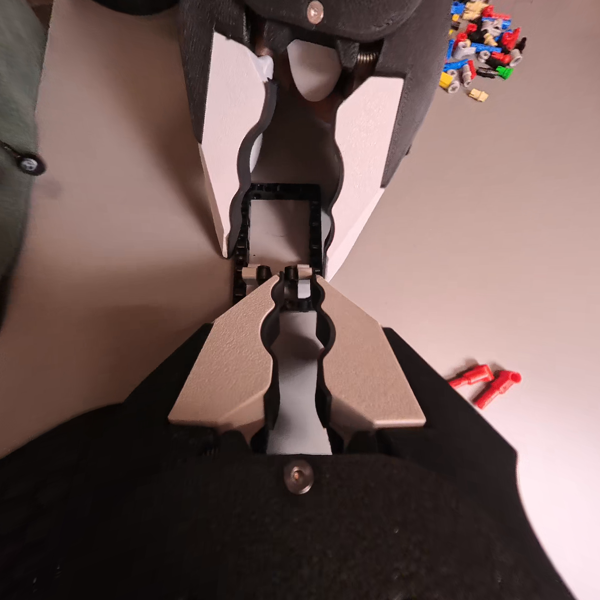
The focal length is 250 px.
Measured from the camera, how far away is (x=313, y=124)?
192mm

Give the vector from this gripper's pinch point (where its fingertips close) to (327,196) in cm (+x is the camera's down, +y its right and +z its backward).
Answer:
(-6.0, 1.9, -2.8)

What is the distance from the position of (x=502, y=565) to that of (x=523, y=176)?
240 mm

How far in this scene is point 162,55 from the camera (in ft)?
0.660

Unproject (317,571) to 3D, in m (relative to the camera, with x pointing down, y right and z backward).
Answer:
(0.042, 0.003, -0.039)

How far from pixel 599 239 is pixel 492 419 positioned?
15.1cm

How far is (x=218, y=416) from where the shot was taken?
0.210ft

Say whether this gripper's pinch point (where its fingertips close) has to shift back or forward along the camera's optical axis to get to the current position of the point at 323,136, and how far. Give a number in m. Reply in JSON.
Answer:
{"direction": "forward", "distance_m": 0.037}

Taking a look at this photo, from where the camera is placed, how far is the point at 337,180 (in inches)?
7.22

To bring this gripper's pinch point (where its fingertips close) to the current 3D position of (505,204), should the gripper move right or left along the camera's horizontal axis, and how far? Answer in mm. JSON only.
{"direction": "right", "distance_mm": 149}

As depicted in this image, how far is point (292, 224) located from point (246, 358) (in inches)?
4.72

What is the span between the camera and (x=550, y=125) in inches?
7.72

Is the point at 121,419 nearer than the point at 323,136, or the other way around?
the point at 121,419

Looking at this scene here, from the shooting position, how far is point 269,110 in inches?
4.57

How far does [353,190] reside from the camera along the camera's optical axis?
0.123m

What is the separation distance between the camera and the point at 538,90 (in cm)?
20.2

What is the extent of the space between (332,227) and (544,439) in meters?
0.180

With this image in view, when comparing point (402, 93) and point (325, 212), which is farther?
point (325, 212)

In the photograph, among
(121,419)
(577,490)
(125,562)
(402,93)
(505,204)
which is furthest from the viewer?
(505,204)

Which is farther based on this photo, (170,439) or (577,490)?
(577,490)

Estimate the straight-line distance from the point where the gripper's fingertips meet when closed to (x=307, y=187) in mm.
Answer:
68

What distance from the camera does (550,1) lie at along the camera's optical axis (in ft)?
0.724

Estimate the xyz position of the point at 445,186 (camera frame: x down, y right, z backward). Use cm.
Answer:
(-8.3, 10.6, -18.4)

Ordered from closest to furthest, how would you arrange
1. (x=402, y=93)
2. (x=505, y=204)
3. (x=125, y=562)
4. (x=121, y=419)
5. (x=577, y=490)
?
(x=125, y=562)
(x=121, y=419)
(x=402, y=93)
(x=577, y=490)
(x=505, y=204)

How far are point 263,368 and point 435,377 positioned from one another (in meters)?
0.052

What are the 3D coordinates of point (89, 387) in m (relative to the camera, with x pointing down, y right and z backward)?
(0.053, -0.127, -0.152)

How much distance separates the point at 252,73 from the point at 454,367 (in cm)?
18.8
